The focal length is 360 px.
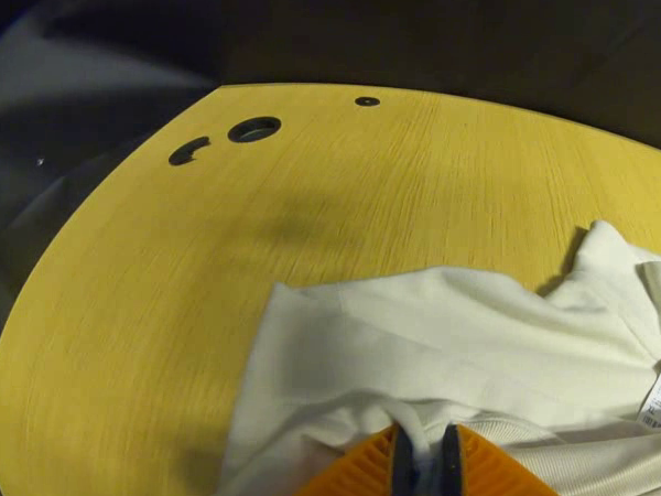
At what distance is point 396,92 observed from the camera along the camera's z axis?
378mm

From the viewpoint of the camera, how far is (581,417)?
0.375 feet

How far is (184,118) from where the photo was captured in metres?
0.41

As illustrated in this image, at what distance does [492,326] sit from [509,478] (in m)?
0.10

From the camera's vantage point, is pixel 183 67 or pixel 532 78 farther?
pixel 183 67

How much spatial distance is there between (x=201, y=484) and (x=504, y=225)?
10.18 inches

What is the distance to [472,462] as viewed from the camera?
8.8cm

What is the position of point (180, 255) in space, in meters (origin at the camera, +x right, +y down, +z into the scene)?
(-0.111, 0.003, 0.241)

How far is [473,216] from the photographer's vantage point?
0.746 ft

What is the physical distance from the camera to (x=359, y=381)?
5.83 inches

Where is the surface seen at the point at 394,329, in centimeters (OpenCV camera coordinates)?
(3.1, 4.5, 16.5)

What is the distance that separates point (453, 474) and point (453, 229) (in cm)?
17.4

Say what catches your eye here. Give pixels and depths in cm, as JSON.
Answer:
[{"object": "cream long-sleeved garment", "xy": [500, 338], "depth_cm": 15.3}, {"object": "wooden table", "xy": [147, 295], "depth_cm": 22.1}]

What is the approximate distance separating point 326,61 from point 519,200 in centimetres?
28.9

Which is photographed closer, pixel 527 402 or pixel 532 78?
pixel 527 402

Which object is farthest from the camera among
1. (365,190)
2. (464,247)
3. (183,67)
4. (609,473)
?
(183,67)

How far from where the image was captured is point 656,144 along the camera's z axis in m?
0.27

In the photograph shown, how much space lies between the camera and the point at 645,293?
15.2 cm
